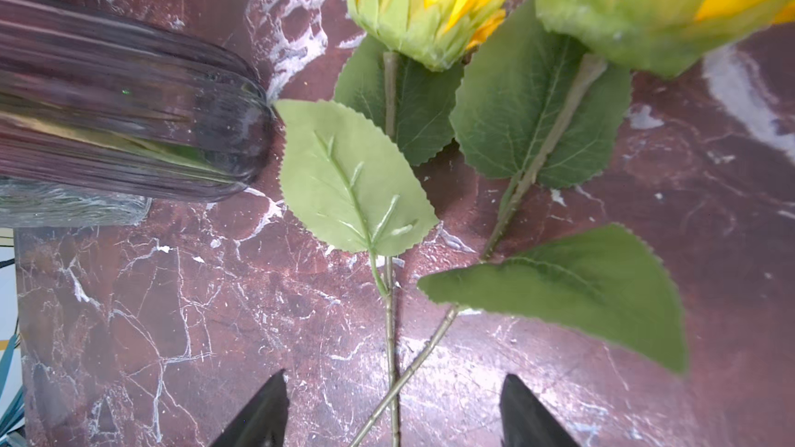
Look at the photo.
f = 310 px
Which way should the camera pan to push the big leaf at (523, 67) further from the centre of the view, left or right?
Left

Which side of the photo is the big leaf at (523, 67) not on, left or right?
Left

